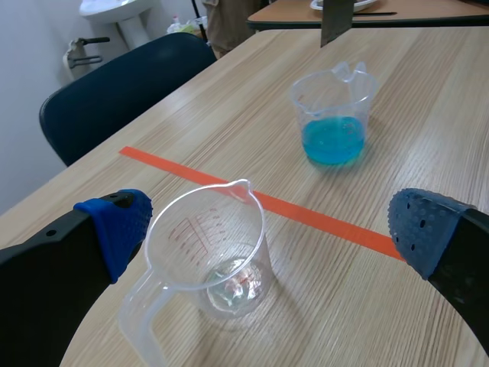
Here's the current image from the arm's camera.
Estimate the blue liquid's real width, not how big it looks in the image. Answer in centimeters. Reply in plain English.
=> Around 7.0 cm, I'd say.
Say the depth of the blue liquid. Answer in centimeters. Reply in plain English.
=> About 33.3 cm.
